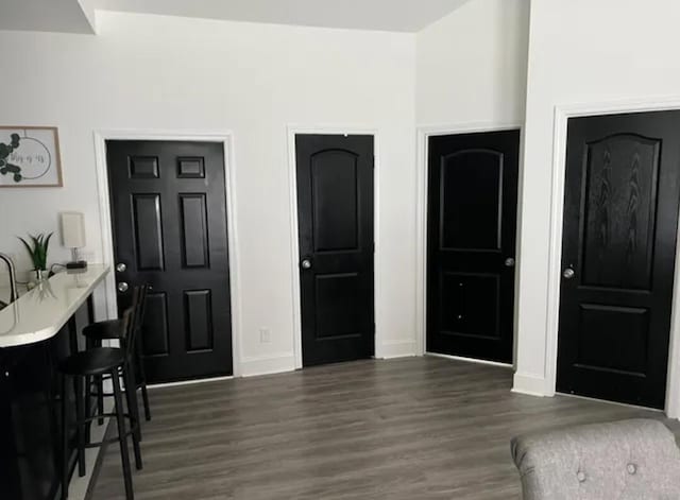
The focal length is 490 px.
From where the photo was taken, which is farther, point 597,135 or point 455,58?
point 455,58

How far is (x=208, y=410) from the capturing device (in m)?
3.51

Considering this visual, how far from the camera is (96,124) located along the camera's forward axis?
11.8ft

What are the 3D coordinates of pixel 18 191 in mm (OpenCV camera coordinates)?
(-2305, -419, 3514)

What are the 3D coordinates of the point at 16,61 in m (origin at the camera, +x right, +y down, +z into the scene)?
(-2.26, -1.32, 3.42)

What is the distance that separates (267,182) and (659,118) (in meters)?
2.83

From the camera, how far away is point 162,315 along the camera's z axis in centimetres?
391

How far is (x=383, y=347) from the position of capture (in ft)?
14.9

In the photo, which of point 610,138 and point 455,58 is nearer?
point 610,138

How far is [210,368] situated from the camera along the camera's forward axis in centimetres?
410

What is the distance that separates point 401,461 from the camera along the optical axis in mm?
2814

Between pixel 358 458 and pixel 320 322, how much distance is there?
1631mm

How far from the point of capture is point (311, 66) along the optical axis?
404cm

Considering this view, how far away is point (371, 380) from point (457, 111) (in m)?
2.38

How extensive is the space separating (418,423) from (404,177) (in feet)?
7.02

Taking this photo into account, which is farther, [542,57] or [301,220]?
[301,220]

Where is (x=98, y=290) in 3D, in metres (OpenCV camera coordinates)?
(-1.84, 0.31, 3.73)

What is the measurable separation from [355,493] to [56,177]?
2971mm

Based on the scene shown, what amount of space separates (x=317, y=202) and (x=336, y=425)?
6.07 feet

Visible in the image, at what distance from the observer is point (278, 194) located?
13.4 feet

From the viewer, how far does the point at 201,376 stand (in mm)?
4074
